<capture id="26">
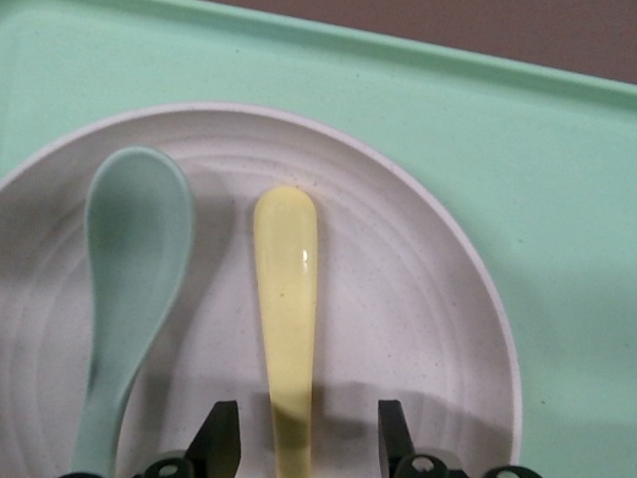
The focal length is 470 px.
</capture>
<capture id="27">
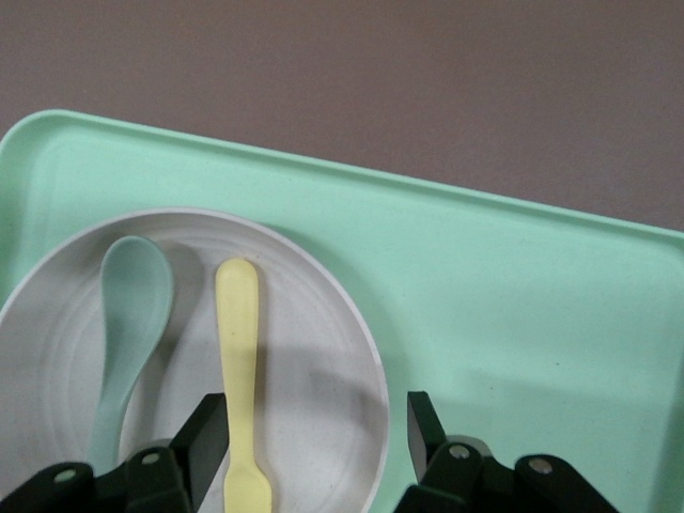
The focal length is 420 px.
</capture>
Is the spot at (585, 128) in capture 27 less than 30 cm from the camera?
Yes.
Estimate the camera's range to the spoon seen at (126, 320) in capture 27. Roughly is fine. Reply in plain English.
Relative to the camera, the spoon seen at (126, 320) in capture 27 sits at a depth of 21 cm.
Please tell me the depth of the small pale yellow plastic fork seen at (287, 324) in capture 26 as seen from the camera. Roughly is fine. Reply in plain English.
The image puts the small pale yellow plastic fork seen at (287, 324) in capture 26 at a depth of 16 cm.
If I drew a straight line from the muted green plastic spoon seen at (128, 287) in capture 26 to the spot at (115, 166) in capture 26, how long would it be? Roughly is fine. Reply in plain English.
The distance of the muted green plastic spoon seen at (128, 287) in capture 26 from the spot at (115, 166) in capture 26 is about 4 cm.
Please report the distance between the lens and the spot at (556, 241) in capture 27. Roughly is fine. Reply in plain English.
The spot at (556, 241) in capture 27 has a depth from the camera of 21 cm.
